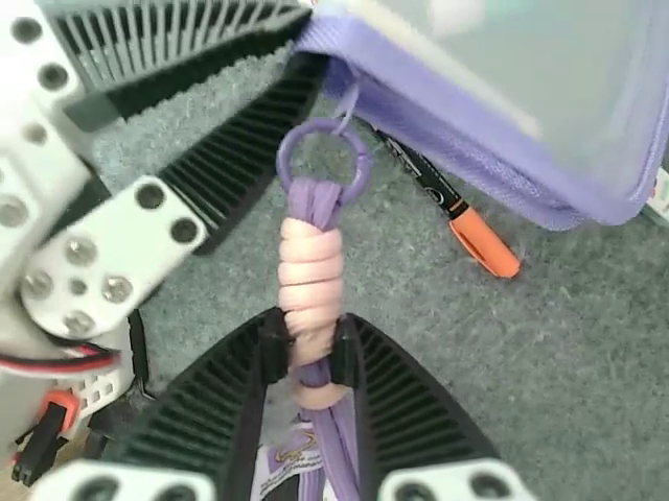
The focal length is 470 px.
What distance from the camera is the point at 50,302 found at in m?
0.095

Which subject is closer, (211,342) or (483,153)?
(483,153)

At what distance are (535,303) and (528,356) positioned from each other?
0.095 feet

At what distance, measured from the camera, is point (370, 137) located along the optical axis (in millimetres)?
239

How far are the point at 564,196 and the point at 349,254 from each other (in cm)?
12.3

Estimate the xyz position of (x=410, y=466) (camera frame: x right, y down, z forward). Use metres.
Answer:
(0.011, 0.036, 0.080)

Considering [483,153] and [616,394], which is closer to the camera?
[483,153]

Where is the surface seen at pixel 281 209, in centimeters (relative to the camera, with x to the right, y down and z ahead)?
(-3.4, -2.2, 24.8)

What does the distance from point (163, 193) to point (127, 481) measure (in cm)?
6.0

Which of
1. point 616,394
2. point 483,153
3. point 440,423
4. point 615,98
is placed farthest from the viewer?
point 616,394

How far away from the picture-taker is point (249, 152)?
0.392 feet

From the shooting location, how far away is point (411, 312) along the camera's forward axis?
0.251 metres

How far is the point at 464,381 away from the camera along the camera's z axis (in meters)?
0.255

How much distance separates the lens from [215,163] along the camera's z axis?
0.114 metres

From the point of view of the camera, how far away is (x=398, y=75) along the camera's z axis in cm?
12.3

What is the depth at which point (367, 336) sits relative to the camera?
0.118 meters

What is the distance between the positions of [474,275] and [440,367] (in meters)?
0.054

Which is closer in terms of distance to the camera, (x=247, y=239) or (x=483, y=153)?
(x=483, y=153)

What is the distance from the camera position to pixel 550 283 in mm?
243

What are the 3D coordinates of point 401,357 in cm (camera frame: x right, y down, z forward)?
(1.3, 2.5, 10.9)

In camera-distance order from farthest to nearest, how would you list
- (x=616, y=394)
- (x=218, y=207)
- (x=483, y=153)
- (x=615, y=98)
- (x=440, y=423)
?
(x=616, y=394) → (x=615, y=98) → (x=483, y=153) → (x=218, y=207) → (x=440, y=423)

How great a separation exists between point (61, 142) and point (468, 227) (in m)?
0.180

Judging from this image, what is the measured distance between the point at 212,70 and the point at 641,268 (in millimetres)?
224
